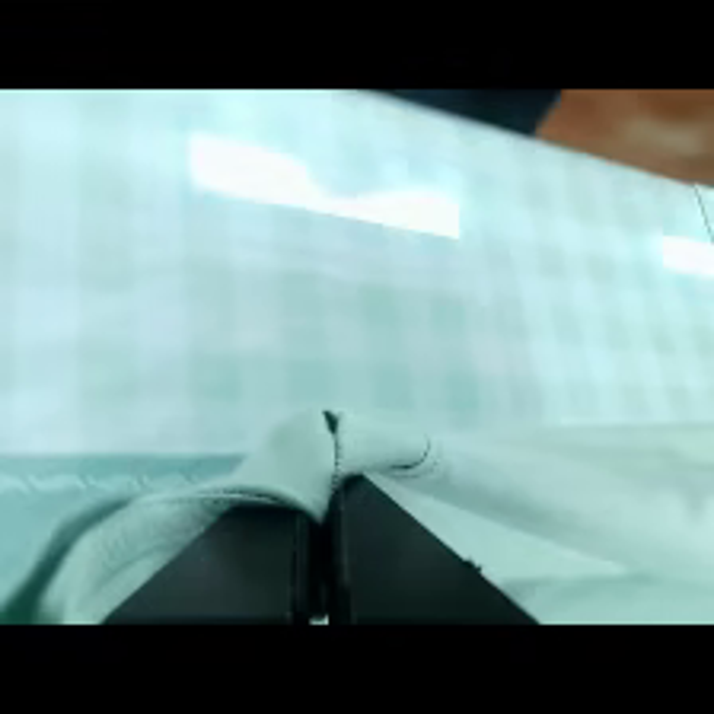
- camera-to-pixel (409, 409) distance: 62.4 cm
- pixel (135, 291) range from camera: 54.1 cm
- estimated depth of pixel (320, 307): 61.8 cm
